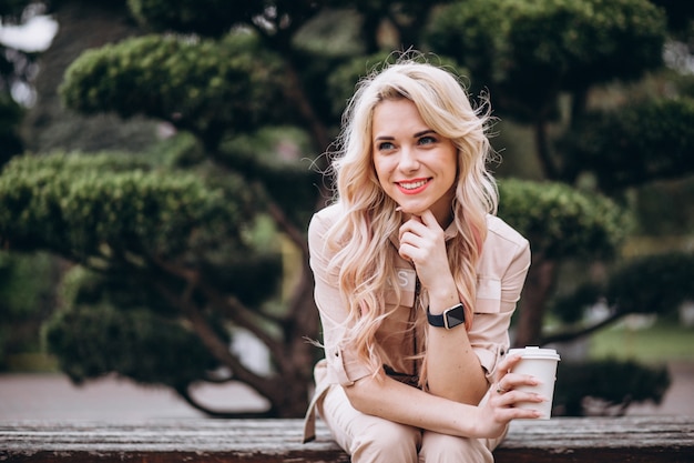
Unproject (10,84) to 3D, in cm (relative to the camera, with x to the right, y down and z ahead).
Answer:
(-366, -159, 805)

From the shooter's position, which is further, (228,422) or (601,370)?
(601,370)

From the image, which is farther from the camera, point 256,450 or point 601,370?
point 601,370

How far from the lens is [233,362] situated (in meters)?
4.59

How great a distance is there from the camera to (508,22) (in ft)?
12.9

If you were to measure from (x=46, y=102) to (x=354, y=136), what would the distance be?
5872 mm

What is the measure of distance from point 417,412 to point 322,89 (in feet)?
10.2

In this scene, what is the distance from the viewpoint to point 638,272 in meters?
4.74

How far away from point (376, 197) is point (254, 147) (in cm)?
372

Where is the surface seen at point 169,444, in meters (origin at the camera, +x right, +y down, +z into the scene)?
(-0.61, 0.73, 2.53)

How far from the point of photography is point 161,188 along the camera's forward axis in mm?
3785

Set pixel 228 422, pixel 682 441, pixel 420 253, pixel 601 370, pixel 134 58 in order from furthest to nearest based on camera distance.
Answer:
pixel 601 370 > pixel 134 58 > pixel 228 422 > pixel 682 441 > pixel 420 253

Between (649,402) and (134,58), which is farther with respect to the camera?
(649,402)

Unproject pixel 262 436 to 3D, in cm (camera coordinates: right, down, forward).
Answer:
(-31, 75, 271)

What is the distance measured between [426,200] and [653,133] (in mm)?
2388

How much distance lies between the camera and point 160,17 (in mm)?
4055

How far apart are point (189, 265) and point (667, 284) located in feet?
9.87

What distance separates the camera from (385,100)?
7.30 feet

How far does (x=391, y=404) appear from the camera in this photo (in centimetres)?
217

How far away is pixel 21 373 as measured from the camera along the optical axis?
1011 centimetres

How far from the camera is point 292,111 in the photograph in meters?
4.53

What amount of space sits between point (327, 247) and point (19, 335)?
9317 millimetres

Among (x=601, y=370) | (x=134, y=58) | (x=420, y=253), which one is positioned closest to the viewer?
(x=420, y=253)
